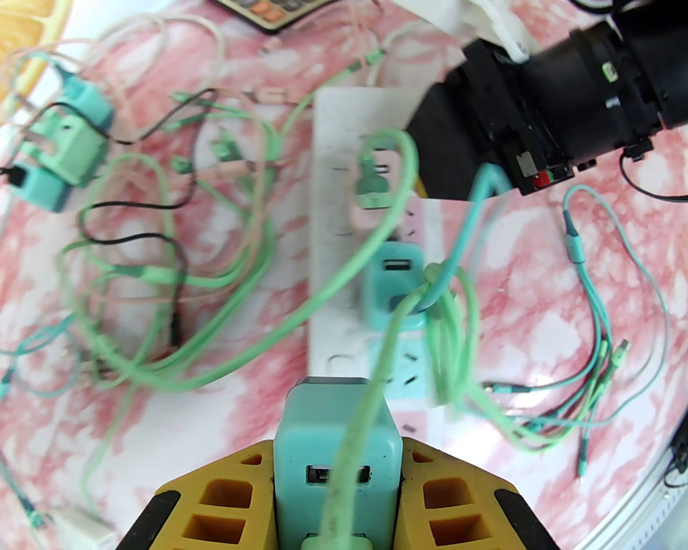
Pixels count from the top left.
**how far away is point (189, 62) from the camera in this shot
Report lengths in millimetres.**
270 mm.

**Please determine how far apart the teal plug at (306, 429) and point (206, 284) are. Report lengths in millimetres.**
170 mm.

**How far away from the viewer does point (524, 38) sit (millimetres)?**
127 mm.

